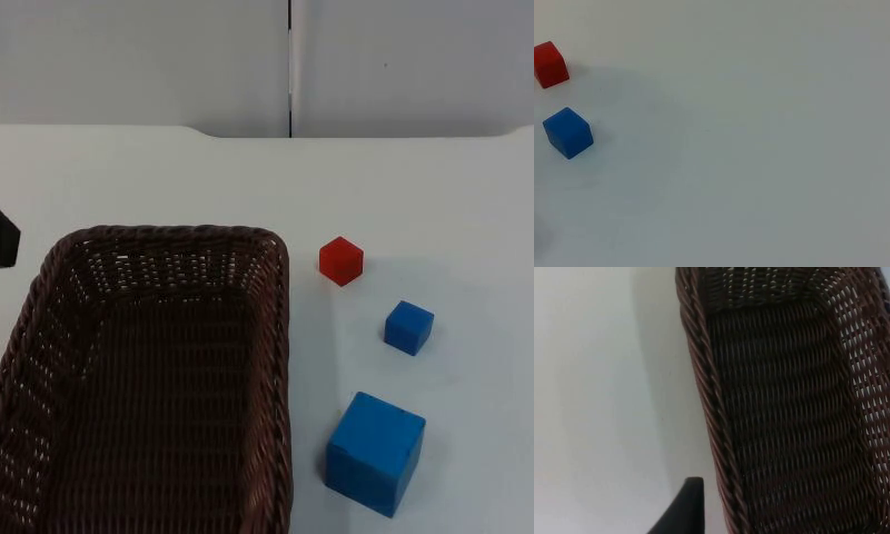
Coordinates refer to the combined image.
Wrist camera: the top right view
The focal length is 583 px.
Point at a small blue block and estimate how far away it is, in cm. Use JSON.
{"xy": [568, 131], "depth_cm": 50.3}
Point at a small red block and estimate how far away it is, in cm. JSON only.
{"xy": [546, 63], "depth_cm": 56.0}
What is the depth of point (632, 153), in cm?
52.1
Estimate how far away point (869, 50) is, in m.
0.61
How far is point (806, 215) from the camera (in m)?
0.47
